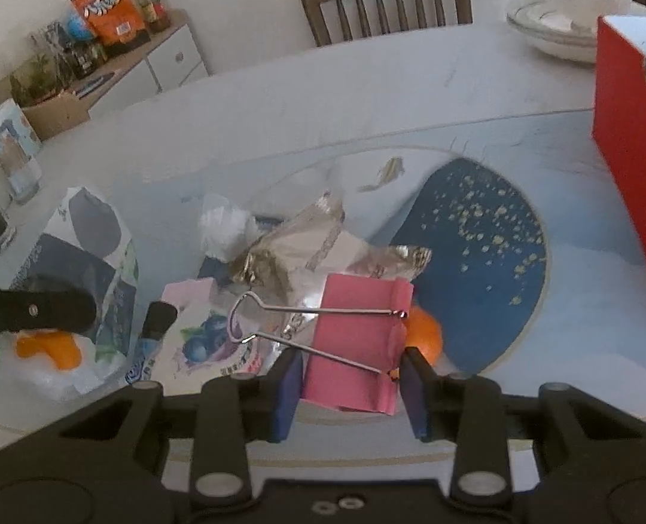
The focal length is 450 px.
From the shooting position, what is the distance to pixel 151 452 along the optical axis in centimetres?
7.1

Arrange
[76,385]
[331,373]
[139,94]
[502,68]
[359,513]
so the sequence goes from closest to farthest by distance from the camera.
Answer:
1. [359,513]
2. [331,373]
3. [76,385]
4. [502,68]
5. [139,94]

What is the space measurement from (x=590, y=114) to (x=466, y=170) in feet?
0.489

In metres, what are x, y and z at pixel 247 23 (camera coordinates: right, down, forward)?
(-0.235, -0.711, 1.187)

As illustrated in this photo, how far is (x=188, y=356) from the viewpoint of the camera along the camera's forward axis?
0.216 meters

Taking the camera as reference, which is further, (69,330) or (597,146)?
(597,146)

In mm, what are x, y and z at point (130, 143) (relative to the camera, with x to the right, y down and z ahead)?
(-279, -168, 582)

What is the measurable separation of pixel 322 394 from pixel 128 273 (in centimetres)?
15.3

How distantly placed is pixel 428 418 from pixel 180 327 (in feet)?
0.546

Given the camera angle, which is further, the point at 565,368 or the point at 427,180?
the point at 427,180

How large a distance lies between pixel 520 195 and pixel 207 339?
0.232m

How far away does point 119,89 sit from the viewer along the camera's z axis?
865mm

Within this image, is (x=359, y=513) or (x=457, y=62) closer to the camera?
(x=359, y=513)

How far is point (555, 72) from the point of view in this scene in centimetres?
40.8

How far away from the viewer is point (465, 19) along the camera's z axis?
39.39 inches

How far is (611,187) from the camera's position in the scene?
274mm

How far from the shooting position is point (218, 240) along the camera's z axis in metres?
0.312

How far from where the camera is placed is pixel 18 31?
2.827 ft

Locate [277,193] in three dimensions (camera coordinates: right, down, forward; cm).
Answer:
(-3.9, -5.8, 38.0)

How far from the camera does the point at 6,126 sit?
0.679m

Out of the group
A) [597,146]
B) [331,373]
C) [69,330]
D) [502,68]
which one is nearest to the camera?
[331,373]

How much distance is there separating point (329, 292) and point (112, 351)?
145 millimetres

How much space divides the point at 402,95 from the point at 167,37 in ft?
3.008
